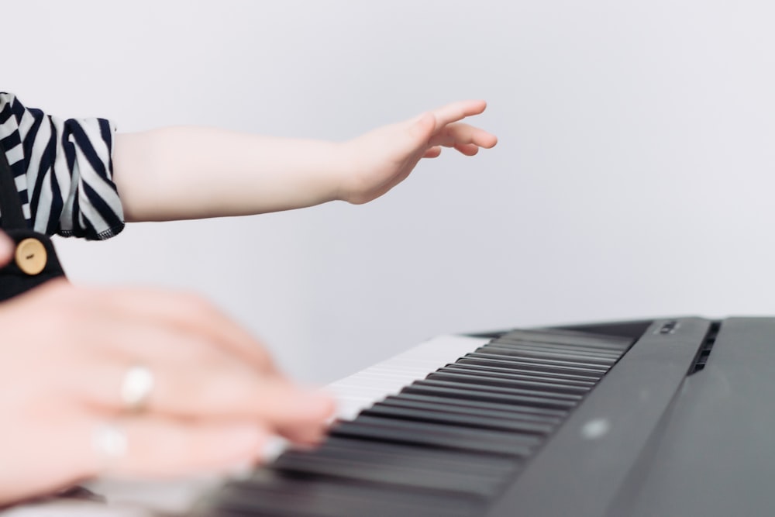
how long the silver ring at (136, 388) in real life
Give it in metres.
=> 0.017 m.
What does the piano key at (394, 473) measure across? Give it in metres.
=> 0.009 m.
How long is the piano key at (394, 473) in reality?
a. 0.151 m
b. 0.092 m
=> b
